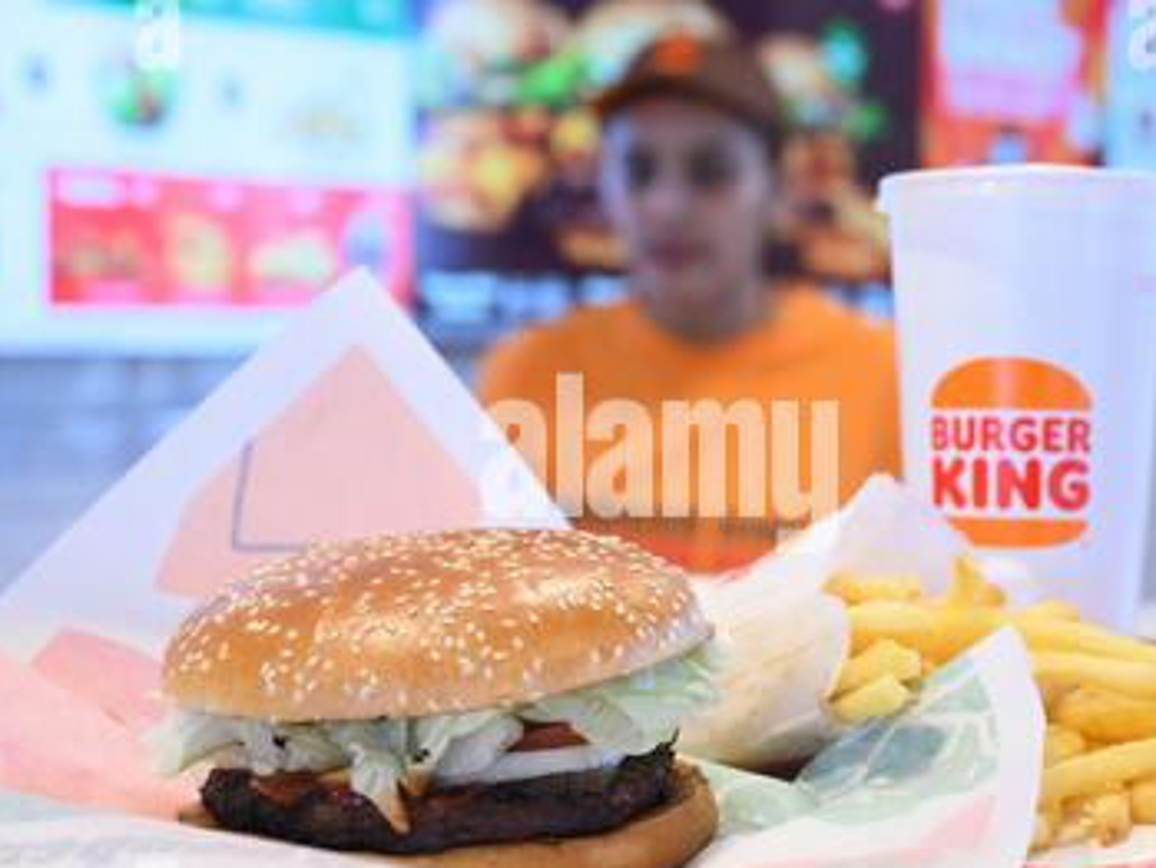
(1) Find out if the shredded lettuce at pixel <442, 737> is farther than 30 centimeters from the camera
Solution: Yes.
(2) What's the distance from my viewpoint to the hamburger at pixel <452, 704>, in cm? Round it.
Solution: 65 centimeters.
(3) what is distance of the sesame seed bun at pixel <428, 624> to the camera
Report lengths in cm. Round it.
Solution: 66 centimeters.
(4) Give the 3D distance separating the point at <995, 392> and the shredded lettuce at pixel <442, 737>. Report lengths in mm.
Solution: 236 millimeters.
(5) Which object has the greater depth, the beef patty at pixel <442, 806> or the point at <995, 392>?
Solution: The point at <995, 392>.
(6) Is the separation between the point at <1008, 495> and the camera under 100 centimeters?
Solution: Yes.
